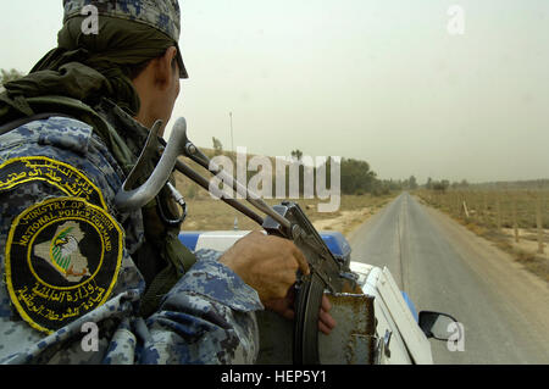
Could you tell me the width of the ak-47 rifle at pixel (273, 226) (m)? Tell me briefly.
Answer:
Maybe 0.060 m.
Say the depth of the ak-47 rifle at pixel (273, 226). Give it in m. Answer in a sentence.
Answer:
It's roughly 1.046 m from the lens.
